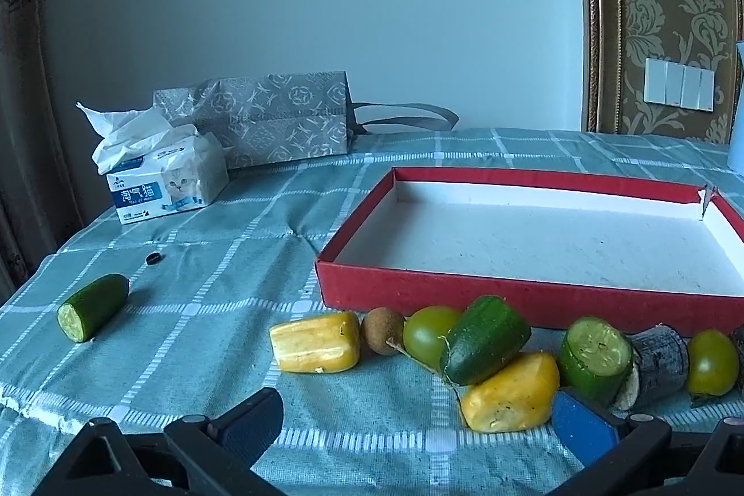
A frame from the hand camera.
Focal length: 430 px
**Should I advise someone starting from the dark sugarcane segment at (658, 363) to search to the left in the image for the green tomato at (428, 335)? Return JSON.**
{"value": "yes"}

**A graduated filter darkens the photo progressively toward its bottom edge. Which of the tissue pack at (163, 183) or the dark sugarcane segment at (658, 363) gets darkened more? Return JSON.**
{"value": "the dark sugarcane segment"}

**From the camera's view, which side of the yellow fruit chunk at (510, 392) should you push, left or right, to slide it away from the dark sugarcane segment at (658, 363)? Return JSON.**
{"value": "right"}

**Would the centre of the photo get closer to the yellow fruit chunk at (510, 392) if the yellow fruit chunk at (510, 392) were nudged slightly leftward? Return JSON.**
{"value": "yes"}

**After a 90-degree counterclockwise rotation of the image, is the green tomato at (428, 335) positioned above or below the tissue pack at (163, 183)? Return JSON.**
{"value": "above"}

